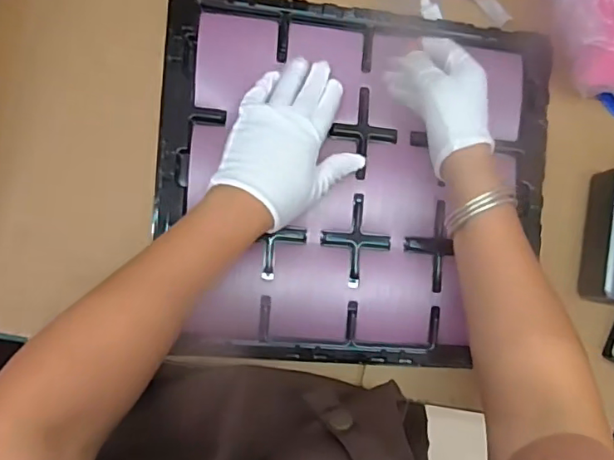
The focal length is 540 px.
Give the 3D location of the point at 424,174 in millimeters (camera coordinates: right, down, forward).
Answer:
(117, -54, 536)

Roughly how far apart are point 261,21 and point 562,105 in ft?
1.01

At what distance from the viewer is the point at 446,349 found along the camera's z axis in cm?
51.0

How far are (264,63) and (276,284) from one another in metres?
0.21

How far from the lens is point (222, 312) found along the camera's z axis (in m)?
0.50

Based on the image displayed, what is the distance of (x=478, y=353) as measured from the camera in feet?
1.42

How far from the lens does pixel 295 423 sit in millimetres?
362

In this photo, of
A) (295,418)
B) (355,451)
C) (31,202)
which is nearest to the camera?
(355,451)

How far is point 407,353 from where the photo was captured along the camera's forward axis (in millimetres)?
510

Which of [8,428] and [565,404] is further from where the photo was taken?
[565,404]

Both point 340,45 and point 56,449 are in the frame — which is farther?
point 340,45

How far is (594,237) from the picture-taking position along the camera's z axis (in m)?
0.53

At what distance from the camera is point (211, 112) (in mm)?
527

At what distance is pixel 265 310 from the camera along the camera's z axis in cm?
50.9

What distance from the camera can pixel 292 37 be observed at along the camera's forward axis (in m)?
0.54

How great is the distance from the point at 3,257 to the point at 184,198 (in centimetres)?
15.7

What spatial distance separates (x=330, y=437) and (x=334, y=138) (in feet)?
0.97

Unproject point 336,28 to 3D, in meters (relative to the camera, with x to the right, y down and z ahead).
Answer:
(0.030, -0.192, 0.540)

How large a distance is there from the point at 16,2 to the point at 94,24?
0.210ft

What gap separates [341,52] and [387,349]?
0.950 feet

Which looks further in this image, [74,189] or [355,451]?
[74,189]

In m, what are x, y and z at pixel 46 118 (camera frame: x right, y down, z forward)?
(-0.223, -0.095, 0.505)

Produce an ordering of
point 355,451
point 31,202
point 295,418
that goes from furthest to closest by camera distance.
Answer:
point 31,202, point 295,418, point 355,451
